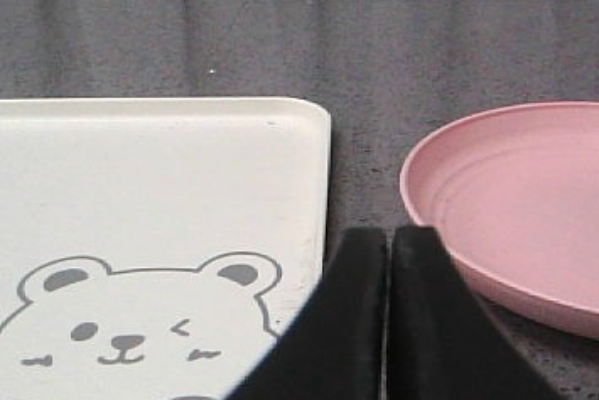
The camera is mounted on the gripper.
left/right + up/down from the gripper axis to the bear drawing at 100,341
Left 104 millimetres; down 127 millimetres.

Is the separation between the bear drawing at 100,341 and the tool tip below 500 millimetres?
Yes.

